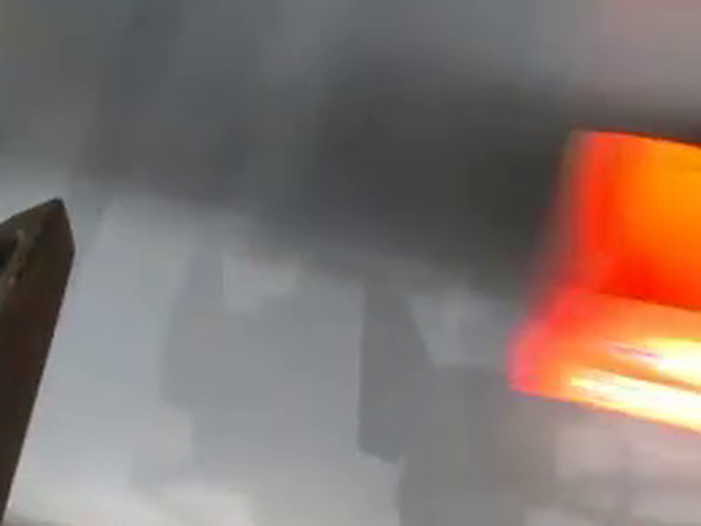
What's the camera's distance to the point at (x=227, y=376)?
311 millimetres.
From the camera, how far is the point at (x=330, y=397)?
306 millimetres.
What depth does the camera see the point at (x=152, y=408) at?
308 millimetres.
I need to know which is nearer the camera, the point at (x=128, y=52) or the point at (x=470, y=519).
The point at (x=470, y=519).
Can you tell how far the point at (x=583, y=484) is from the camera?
289 millimetres.
